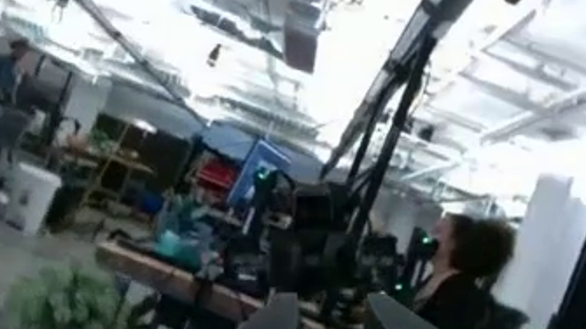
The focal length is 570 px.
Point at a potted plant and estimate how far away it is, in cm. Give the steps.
Position in the image: (60, 322)
Opposite edges: (2, 320), (116, 320)
Apparent size = 116 - 2 = 114 px
Real size ≈ 12.7 cm
Depth = focal length × real size / apparent size = 570 × 12.7 / 114 = 63.5 cm
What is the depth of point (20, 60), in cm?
513.2
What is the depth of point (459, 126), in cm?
488.4
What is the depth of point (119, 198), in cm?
516.1
